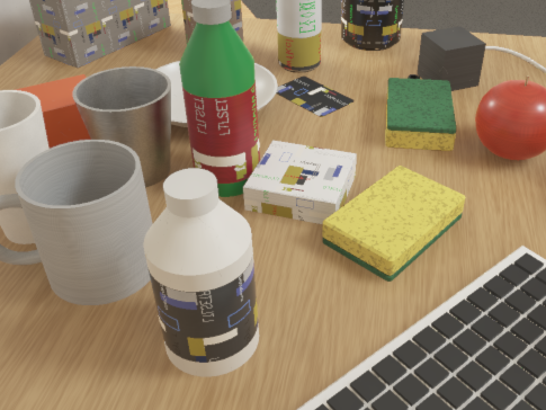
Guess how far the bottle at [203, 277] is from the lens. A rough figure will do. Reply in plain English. The bottle at [203, 277] is at a depth of 362 mm.
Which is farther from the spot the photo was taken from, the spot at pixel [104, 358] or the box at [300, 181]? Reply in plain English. Depth comparison of the spot at pixel [104, 358] and the box at [300, 181]: the farther is the box at [300, 181].
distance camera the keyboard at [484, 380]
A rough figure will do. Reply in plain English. The camera is separated from the keyboard at [484, 380] by 384 mm.
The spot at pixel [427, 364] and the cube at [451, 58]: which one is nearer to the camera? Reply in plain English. Of the spot at pixel [427, 364] and the cube at [451, 58], the camera is closer to the spot at pixel [427, 364].
